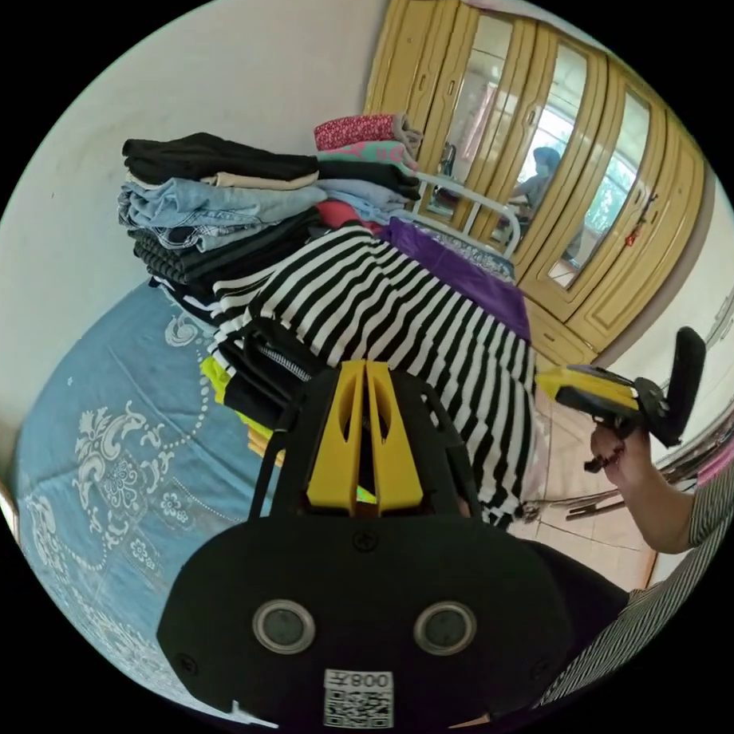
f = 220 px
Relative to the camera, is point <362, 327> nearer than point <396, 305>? Yes
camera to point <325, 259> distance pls Around 22.2 cm
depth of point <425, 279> Around 28.3 cm
